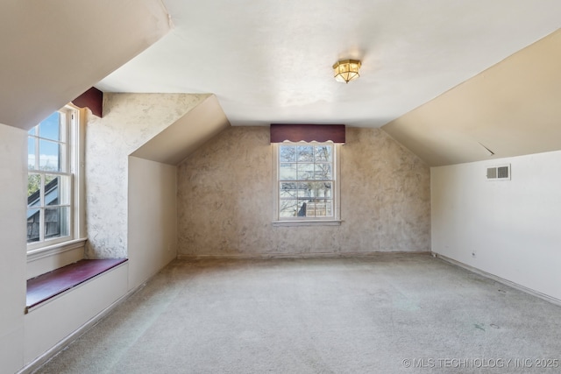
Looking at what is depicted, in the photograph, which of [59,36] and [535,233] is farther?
[535,233]

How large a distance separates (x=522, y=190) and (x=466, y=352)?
239 cm

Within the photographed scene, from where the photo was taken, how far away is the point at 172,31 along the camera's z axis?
6.65 ft

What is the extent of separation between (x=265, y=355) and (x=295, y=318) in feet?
2.19

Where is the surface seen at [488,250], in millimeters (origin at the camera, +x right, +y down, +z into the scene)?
(2937, 903, 4031)

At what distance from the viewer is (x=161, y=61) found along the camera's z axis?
2525 millimetres

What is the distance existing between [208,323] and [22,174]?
1917mm

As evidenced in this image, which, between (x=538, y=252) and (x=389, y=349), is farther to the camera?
(x=538, y=252)

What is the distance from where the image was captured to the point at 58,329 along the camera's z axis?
2.26 m

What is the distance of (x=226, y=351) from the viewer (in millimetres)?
2250

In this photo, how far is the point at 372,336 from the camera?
245cm

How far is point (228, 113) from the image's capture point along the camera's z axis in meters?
4.25

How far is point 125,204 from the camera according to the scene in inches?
129

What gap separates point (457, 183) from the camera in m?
4.68

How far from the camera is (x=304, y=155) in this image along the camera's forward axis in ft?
17.6

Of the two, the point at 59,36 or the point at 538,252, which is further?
the point at 538,252

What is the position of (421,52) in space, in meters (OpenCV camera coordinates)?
(1.16, -1.11, 2.35)

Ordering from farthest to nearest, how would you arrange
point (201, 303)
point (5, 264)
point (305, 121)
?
point (305, 121), point (201, 303), point (5, 264)

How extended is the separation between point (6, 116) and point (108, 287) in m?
1.86

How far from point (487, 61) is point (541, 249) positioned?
7.53 feet

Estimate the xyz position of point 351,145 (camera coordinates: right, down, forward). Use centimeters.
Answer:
(131, -76, 530)

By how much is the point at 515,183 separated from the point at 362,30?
121 inches

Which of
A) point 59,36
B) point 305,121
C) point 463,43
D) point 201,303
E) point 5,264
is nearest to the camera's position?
point 59,36
